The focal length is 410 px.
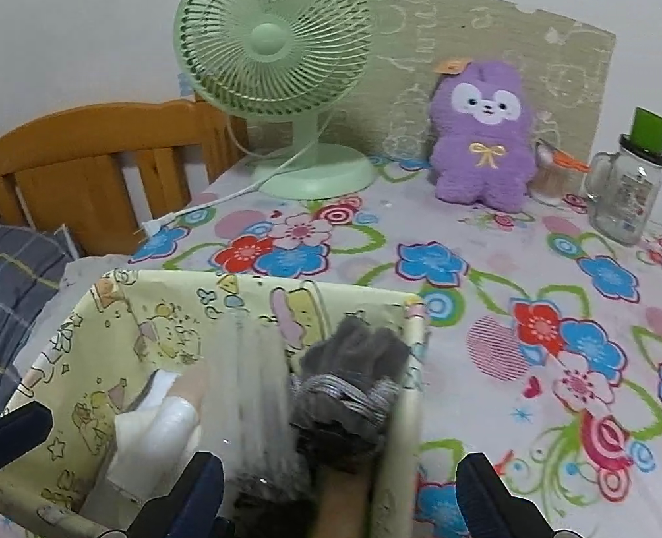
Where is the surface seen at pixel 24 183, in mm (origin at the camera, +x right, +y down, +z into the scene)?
(-779, -269, 820)

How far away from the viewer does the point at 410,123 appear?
60.5cm

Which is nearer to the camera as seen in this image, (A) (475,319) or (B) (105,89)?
(A) (475,319)

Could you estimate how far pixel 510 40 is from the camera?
19.03 inches

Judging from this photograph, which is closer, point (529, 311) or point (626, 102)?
point (529, 311)

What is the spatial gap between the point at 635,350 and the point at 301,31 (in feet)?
1.454

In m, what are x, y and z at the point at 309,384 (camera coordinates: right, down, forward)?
(-0.008, 0.045, 0.153)

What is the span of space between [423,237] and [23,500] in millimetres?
418

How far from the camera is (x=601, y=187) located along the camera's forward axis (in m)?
0.462

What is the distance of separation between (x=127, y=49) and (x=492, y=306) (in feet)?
2.414

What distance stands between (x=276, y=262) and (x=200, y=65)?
0.246 metres

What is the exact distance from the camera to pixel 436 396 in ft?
0.880

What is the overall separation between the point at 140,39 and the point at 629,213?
815mm

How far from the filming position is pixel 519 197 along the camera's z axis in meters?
0.483

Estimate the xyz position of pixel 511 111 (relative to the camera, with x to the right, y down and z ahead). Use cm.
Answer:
(22.9, -21.8, 46.9)

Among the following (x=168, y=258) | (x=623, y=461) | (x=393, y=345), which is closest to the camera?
(x=393, y=345)

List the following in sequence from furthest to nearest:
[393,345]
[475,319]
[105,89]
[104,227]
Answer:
[104,227]
[105,89]
[475,319]
[393,345]

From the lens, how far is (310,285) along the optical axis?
214mm

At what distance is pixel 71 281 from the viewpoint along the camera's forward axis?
0.604 meters

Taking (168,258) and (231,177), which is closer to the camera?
(168,258)

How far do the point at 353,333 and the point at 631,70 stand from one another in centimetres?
61.6

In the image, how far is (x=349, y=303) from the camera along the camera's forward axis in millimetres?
211

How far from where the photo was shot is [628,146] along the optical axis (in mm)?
400
